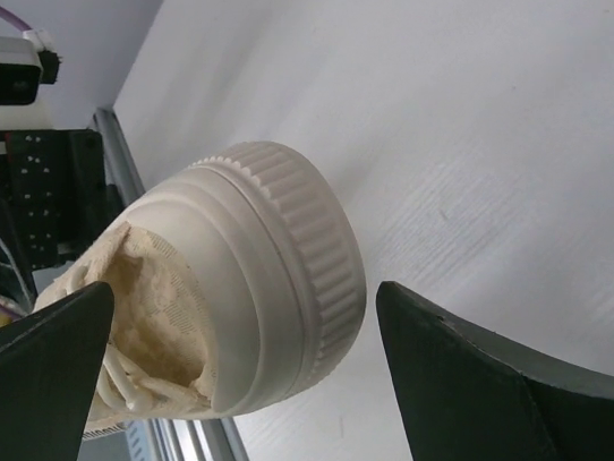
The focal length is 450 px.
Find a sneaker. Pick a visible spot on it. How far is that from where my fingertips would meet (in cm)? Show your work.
Where the fingertips would meet: at (244, 290), depth ≈ 14.9 cm
Sneaker: at (231, 266), depth ≈ 13.1 cm
Forward = object depth - fingertip depth = 13.1 - 14.9 = -1.8 cm
Right of the fingertips ≈ -0.3 cm
Down from the fingertips ≈ -0.9 cm
Total distance = √(forward² + right² + down²) = √((-1.8)² + (-0.3)² + (-0.9)²) = 2.0 cm
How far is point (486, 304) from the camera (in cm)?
23.3
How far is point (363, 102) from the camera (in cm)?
32.2
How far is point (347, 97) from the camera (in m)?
0.34
